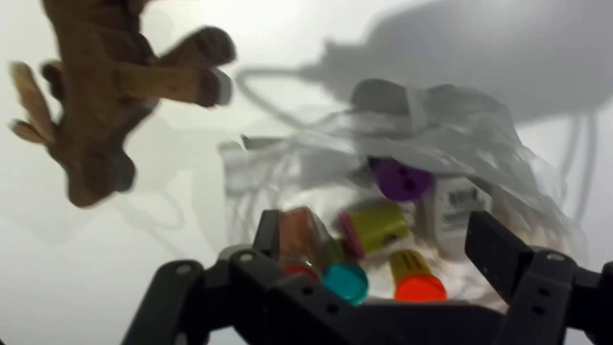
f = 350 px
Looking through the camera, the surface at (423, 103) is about 286 millimetres away.
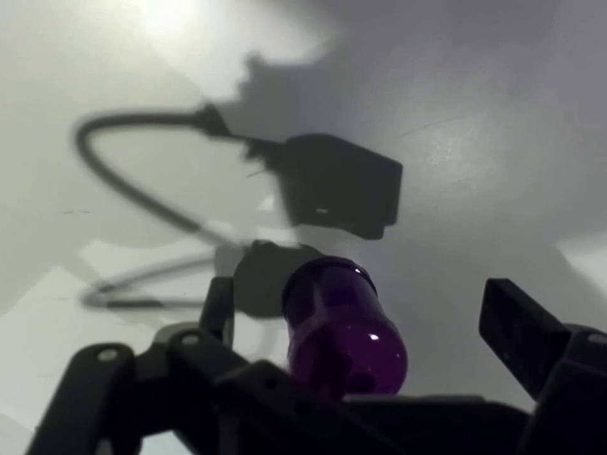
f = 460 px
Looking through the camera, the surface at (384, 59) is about 188 millimetres away.
